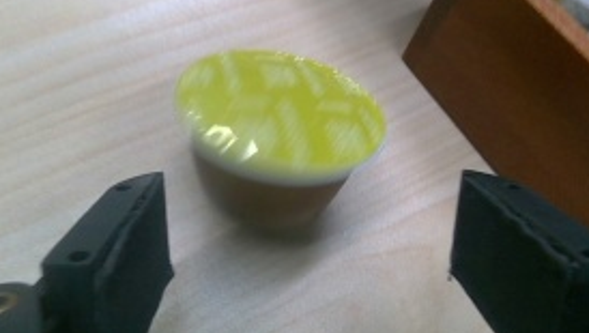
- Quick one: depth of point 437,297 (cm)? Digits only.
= 13.8
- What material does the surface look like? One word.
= Wood
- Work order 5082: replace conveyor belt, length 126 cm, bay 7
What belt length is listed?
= The listed belt length is 126 cm.
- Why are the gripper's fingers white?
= They aren't white; they're black.
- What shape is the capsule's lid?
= The lid is round and flat.
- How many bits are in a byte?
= Eight bits
